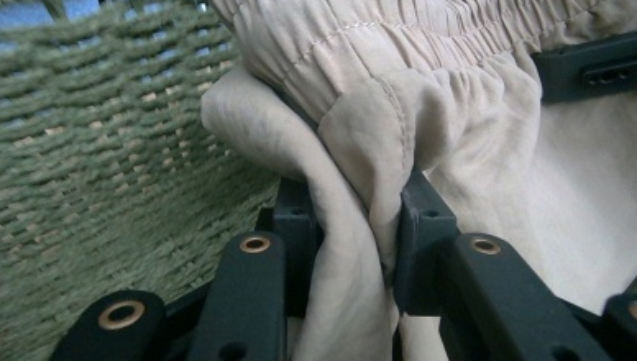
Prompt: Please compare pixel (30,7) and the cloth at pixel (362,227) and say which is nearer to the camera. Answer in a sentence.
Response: Looking at pixel (30,7) and the cloth at pixel (362,227), the camera sits closer to the cloth at pixel (362,227).

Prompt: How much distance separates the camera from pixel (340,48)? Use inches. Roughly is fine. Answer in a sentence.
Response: In this image, the depth of pixel (340,48) is roughly 3 inches.

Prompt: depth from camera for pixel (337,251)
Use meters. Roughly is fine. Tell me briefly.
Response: The camera sees pixel (337,251) at a depth of 0.08 meters.

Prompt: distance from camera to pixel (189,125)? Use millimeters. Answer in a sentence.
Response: Seen from the camera, pixel (189,125) lies at a depth of 187 millimeters.

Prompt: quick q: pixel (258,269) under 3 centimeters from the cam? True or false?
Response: false

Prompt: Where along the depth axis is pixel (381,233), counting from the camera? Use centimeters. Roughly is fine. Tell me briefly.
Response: Pixel (381,233) has a depth from the camera of 9 centimeters.

